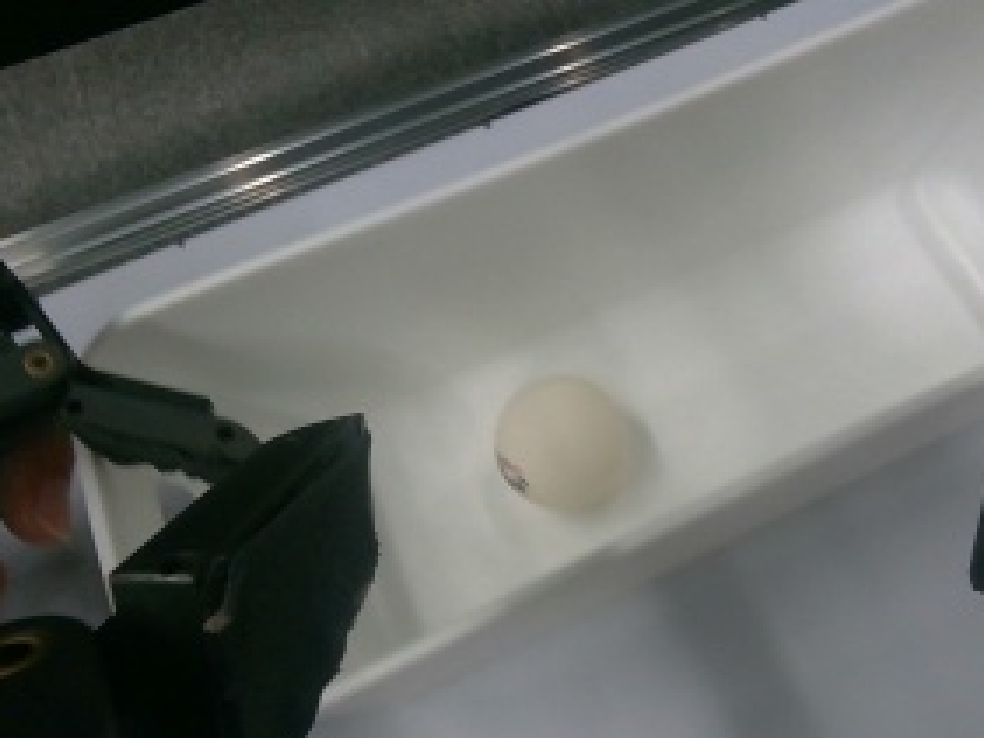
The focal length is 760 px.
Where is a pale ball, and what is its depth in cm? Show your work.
Location: (558, 442)
Opposite edges: (516, 393), (618, 494)
Span in pixels = sqrt((618 - 516)**2 + (494 - 393)**2) = 144 px
True span ~ 4.8 cm
Depth = focal length * true span / span in pixels = 760 * 4.8 / 144 = 25.3 cm
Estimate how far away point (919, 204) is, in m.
0.276
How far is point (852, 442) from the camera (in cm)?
15.3
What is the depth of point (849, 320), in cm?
26.4
